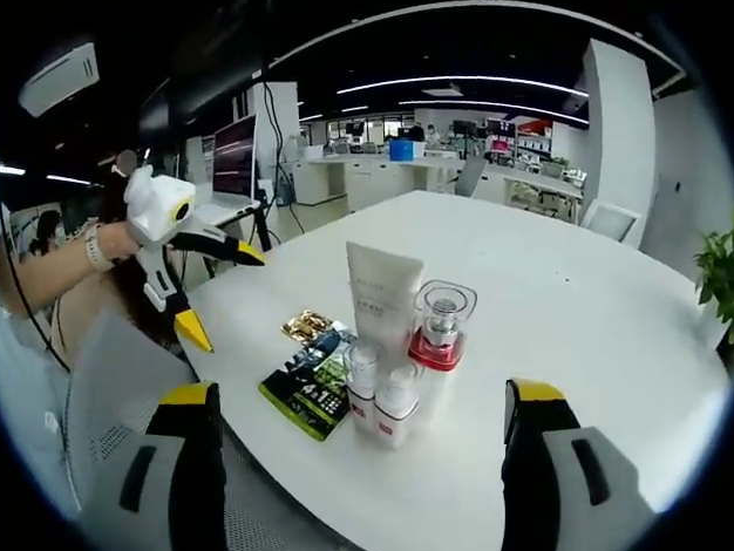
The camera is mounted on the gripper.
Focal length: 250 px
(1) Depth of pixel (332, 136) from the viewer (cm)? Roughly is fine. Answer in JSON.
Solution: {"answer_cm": 499}
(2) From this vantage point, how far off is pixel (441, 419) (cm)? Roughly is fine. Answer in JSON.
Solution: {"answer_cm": 22}
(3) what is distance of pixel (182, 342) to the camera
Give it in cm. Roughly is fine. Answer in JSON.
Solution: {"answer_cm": 33}
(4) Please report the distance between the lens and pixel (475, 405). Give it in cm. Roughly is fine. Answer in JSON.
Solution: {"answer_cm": 23}
